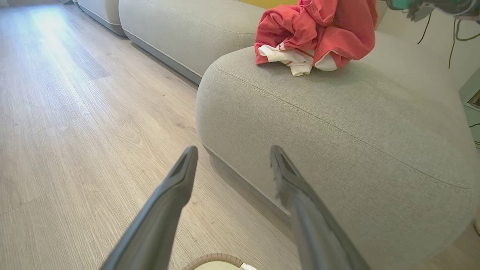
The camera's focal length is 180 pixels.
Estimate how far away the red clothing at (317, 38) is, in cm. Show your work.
Physical size ≈ 21.4 cm
Opposite edges: (255, 38), (375, 38)
Size in pixels = 375 - 255 = 120 px
Depth = focal length × physical size / size in pixels = 180 × 21.4 / 120 = 32.1 cm
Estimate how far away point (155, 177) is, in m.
0.555
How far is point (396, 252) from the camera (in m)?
0.277
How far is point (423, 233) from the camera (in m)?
0.247
